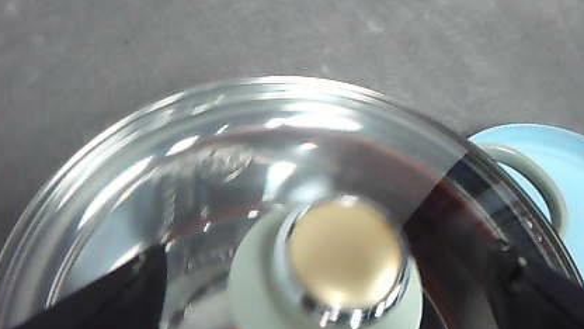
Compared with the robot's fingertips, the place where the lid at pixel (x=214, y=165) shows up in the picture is higher.
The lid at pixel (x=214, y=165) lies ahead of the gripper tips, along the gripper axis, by 0.162 meters.
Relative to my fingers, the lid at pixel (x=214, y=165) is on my left.
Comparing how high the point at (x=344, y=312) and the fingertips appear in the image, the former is lower.
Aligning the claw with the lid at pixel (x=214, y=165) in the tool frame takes 0.054 meters to the left and 0.047 meters down.
